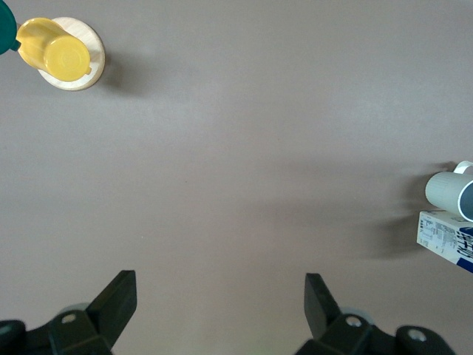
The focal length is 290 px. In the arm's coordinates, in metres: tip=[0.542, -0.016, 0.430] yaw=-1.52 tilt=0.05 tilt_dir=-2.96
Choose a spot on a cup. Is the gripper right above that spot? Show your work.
Cup: at (49, 49)
Where the gripper would land: (232, 182)
Error right in the image ≈ -0.251 m
Error up in the image ≈ 0.218 m
Image right, in the arm's axes = (cos(yaw), sin(yaw)) = (cos(-1.52), sin(-1.52)) = (0.051, -0.999)
Image up, in the arm's axes = (-sin(yaw), cos(yaw)) = (0.999, 0.051)
Move = error right × image right + error up × image up = -0.251 × (0.051, -0.999) + 0.218 × (0.999, 0.051) = (0.205, 0.262) m
Target = tip + move = (0.542, -0.016) + (0.205, 0.262) = (0.747, 0.246) m
Length of the move = √(0.205² + 0.262²) = 0.333 m
Lined up (within 0.02 m)? 0.333 ≥ 0.02, so no
